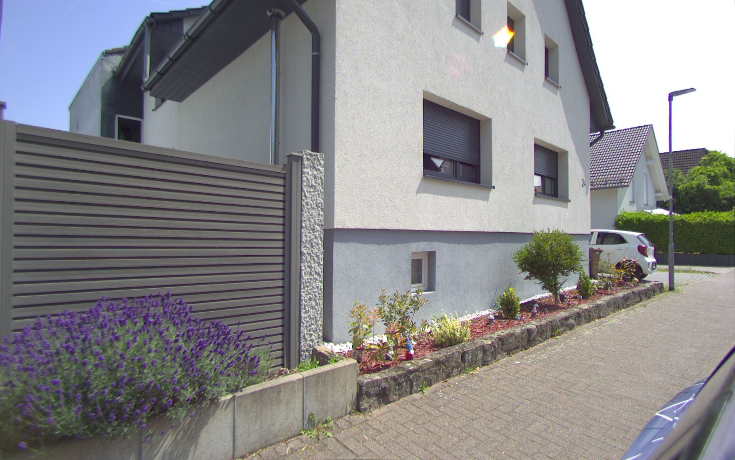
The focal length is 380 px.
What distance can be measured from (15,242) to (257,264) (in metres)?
1.52

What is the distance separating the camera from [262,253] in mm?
3218

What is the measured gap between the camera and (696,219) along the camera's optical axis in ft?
64.0

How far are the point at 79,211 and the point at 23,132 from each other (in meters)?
0.51

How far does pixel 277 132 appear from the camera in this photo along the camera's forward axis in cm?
517

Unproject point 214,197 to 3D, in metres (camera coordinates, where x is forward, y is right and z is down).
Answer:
(2.96, -1.15, -0.21)

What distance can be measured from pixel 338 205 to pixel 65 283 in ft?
8.97

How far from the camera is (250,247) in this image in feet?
10.4

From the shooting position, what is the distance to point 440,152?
245 inches

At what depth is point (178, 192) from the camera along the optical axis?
279cm

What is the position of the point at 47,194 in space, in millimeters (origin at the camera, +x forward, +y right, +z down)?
(2283, -1891, -178)

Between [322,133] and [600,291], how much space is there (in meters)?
6.92

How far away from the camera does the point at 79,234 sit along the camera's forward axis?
2.41 m

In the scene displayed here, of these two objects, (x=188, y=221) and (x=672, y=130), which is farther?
(x=672, y=130)

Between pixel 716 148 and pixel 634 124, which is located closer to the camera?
pixel 634 124

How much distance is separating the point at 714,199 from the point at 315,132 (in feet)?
123

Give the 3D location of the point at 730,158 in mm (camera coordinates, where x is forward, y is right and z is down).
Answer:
(32232, 31227, -5506)

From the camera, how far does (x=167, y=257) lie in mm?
2723

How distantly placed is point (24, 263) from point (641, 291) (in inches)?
379

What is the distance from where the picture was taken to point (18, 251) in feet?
7.23

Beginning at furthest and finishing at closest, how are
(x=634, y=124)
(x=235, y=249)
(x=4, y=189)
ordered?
(x=634, y=124) → (x=235, y=249) → (x=4, y=189)

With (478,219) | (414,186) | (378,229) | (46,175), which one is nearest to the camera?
(46,175)
